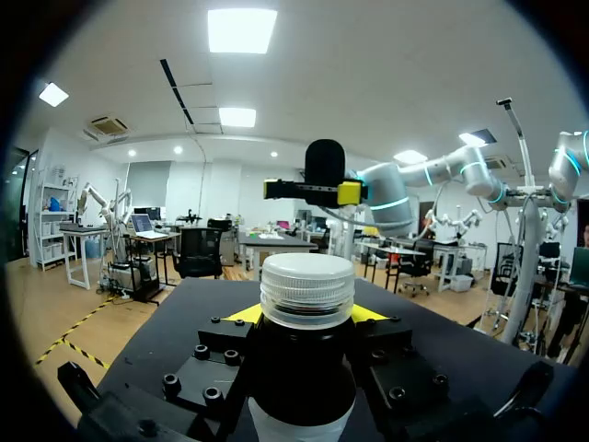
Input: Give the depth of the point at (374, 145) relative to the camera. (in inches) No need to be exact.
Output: approx. 112 in
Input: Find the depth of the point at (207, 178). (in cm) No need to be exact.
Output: approx. 350 cm
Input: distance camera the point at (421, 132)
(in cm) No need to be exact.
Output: approx. 214 cm
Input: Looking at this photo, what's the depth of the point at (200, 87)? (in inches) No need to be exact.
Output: approx. 57 in
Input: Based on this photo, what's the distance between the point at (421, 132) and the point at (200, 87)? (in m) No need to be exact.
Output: approx. 2.86 m
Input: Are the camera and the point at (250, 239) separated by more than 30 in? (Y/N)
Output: Y
